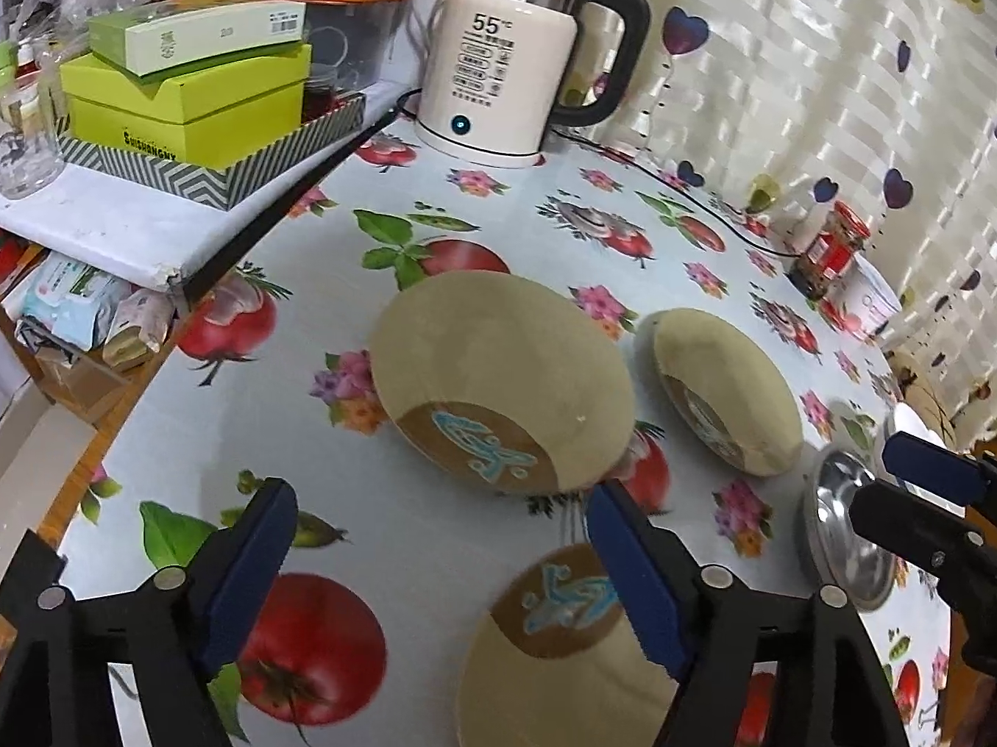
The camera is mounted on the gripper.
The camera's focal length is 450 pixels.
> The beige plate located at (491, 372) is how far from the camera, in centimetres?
Somewhere near 24.8 cm.
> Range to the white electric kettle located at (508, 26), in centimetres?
31.7 cm.
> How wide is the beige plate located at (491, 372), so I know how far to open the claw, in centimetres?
14.8 cm, roughly.
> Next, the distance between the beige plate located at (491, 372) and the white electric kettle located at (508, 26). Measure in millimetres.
About 315 mm apart.
